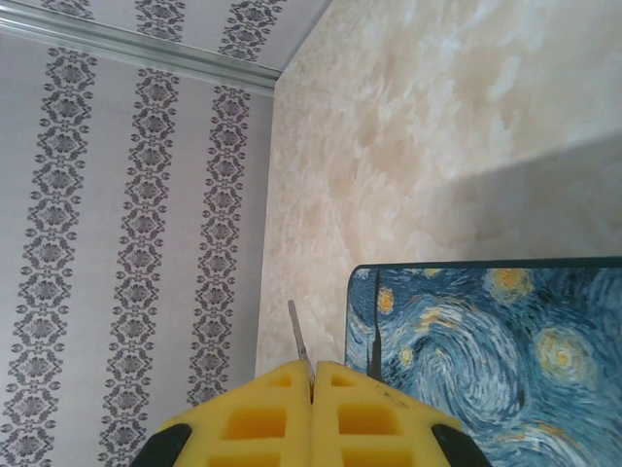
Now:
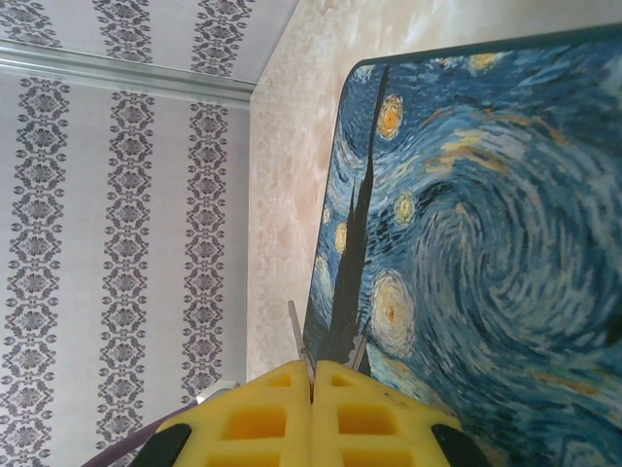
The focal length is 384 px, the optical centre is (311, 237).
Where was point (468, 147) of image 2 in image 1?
moved
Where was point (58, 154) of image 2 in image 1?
[82, 125]
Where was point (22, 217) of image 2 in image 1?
[42, 186]
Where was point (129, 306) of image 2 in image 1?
[142, 283]
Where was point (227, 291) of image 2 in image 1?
[240, 274]
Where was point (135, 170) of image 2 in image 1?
[156, 148]
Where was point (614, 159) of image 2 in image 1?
moved
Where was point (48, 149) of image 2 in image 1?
[71, 120]
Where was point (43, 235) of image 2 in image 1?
[61, 206]
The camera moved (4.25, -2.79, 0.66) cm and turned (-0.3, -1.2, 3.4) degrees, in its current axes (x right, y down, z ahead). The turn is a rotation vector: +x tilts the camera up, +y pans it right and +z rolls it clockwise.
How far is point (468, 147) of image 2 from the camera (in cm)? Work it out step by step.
Match in image 1: it moved, so can't triangulate
Estimated depth ≈ 8.2 cm
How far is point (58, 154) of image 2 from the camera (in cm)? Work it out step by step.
Match in image 1: (82, 125)
Lens distortion: small
Corrected for the turn = (82, 125) rotated by (0.3, 1.2, -3.4) degrees = (86, 138)
Parallax in x = 86 - 58 = 28 px
Pixels from centre = 86 - 311 = -225 px
Depth = (focal length * move right - pixels from centre * move ahead) / parallax = (384 * 4.25 - (-225) * 0.66) / 28 = (1632 - (-148.5)) / 28 = 1780.5 / 28 = 63.6 cm
